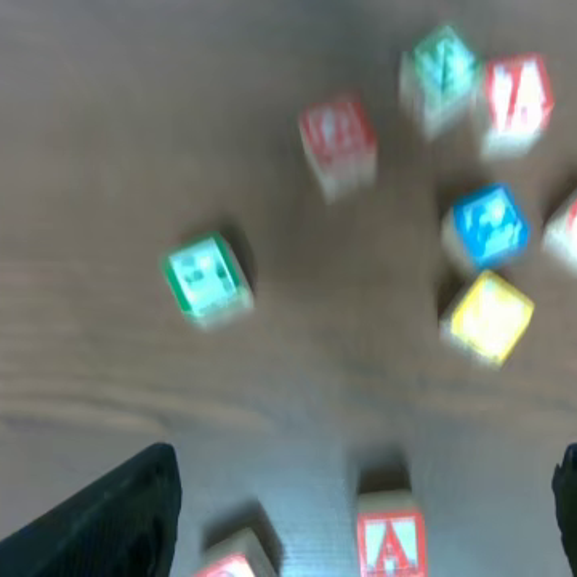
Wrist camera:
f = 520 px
[request] Which way would a fan aimed from the bottom-cropped red-topped wooden cube at (390,521) at the green cube at (205,278) push the air, right or left as seen by the camera?
[reply] left
[request] If this photo were flipped top-to-bottom, would the green cube at (205,278) be to the left or right of the bottom-cropped red-topped wooden cube at (390,521)?
[reply] left
[request] If the items were listed from top to bottom as they appear in the image, would the bottom-cropped red-topped wooden cube at (390,521) come before the green cube at (205,278)?
[reply] no
[request] Which side edge of the frame is the yellow-topped cube at (486,319) closest to: left or right?
[reply] right
[request] If a gradient fades the image to black at its bottom edge, which of the bottom-cropped red-topped wooden cube at (390,521) or the yellow-topped cube at (486,319) would be dimmed more?
[reply] the bottom-cropped red-topped wooden cube
